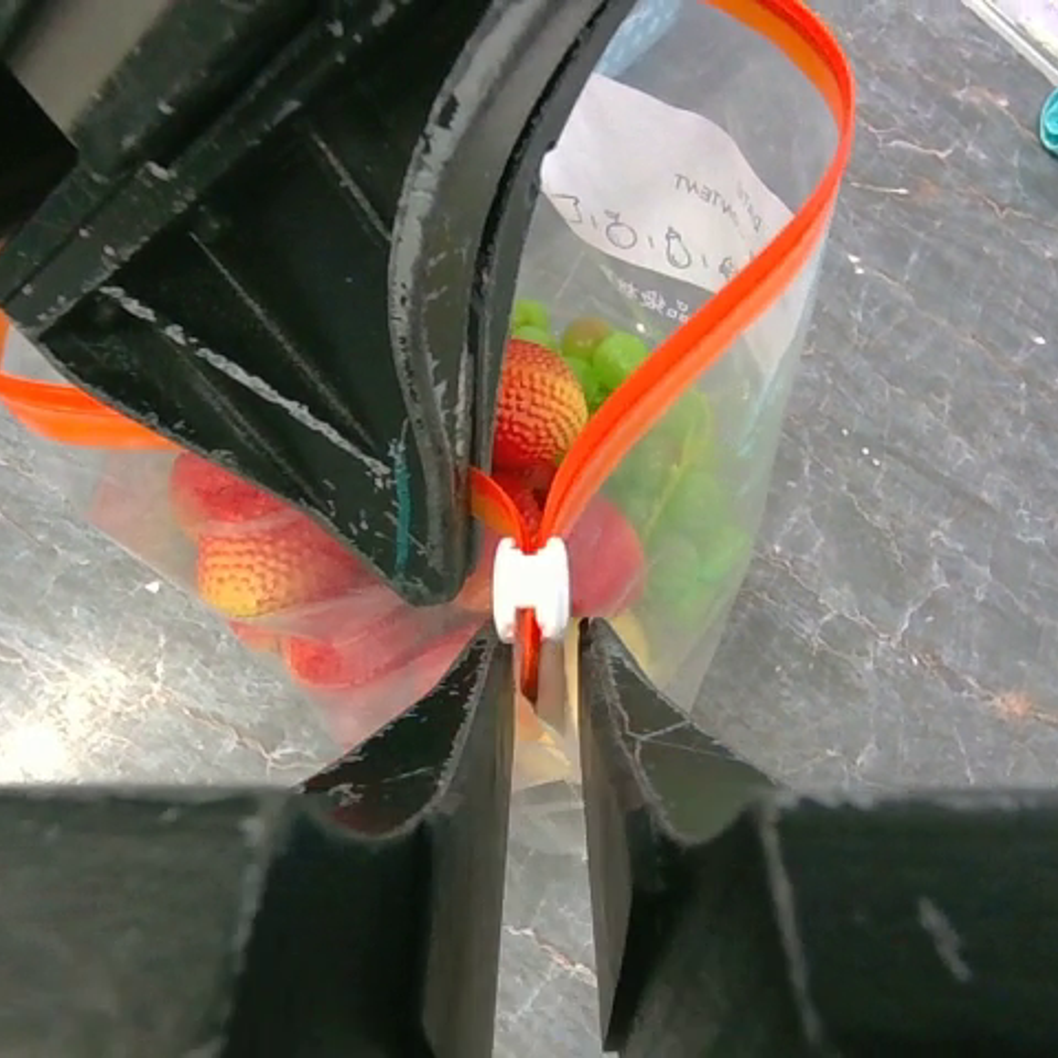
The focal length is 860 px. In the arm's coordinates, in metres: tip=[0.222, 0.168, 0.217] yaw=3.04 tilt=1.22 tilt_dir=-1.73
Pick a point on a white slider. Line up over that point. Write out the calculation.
White slider: pixel (532, 589)
Where the gripper would land: (544, 629)
Error right in the image ≈ -0.003 m
Error up in the image ≈ 0.004 m
Image right, in the arm's axes = (cos(yaw), sin(yaw)) = (cos(3.04), sin(3.04)) = (-0.995, 0.101)
Image up, in the arm's axes = (-sin(yaw), cos(yaw)) = (-0.101, -0.995)
Move = error right × image right + error up × image up = -0.003 × (-0.995, 0.101) + 0.004 × (-0.101, -0.995) = (0.003, -0.004) m
Target = tip + move = (0.222, 0.168) + (0.003, -0.004) = (0.225, 0.164) m
Length of the move = √(0.003² + (-0.004)²) = 0.005 m
Lined up before moving (within 0.02 m)? 0.005 < 0.02, so yes
